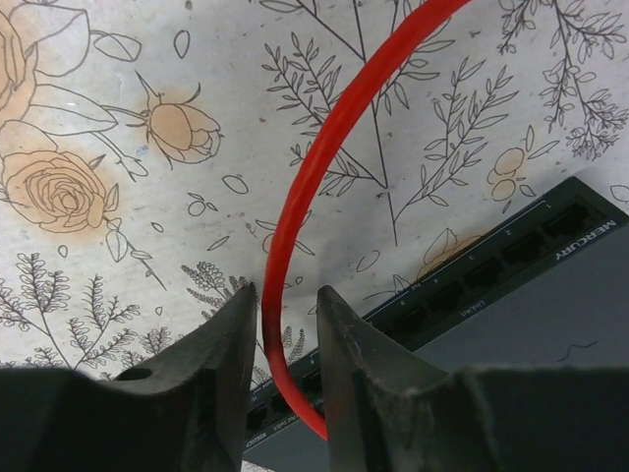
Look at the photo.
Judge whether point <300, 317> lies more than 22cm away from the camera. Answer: no
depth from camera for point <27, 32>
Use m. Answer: 0.089m
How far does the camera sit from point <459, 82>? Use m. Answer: 0.116m
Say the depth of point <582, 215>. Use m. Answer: 0.133m
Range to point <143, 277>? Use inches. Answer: 5.3in
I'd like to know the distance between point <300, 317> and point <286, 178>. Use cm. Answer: 6.0cm
